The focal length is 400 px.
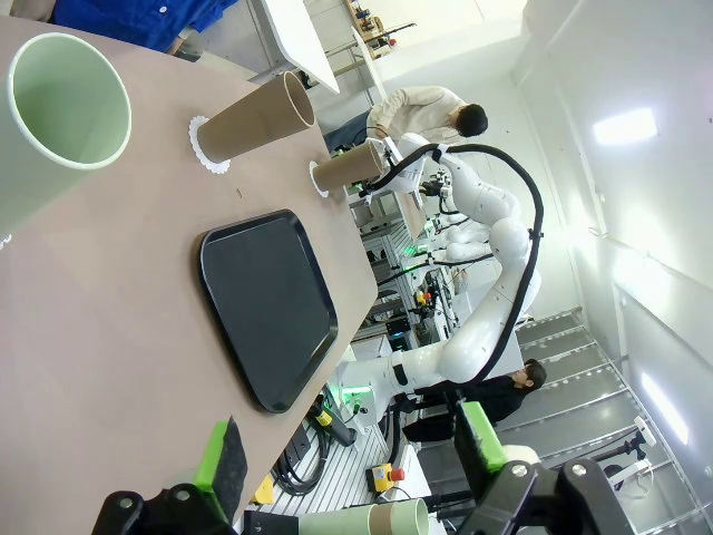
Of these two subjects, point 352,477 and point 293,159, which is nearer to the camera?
point 293,159

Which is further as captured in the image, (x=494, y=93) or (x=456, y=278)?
(x=494, y=93)

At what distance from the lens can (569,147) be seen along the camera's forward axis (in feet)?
12.99

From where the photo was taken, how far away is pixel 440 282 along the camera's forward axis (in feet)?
9.78

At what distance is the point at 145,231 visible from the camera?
0.39 metres

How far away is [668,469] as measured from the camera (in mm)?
2449

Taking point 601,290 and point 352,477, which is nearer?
point 352,477

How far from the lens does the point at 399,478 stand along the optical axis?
1046mm

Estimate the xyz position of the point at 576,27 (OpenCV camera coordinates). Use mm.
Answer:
(2010, -2211, 2798)

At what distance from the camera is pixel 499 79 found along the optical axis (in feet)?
15.02

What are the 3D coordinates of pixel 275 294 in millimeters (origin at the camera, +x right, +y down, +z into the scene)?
(-124, 37, 622)

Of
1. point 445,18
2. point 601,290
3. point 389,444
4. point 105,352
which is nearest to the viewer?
point 105,352

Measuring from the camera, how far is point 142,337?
351 mm

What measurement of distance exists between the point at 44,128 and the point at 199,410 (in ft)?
1.03

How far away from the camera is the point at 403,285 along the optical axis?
2.44m

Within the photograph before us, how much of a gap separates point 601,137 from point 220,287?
153.47 inches

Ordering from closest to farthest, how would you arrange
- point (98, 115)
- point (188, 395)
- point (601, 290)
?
point (98, 115), point (188, 395), point (601, 290)

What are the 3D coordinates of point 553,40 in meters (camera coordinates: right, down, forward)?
(2.016, -2.343, 3.295)

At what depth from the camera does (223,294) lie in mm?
494

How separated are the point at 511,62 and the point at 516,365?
3608 millimetres

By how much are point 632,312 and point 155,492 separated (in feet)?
14.97

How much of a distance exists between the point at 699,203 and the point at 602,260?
2019mm

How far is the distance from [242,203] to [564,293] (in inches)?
209.10
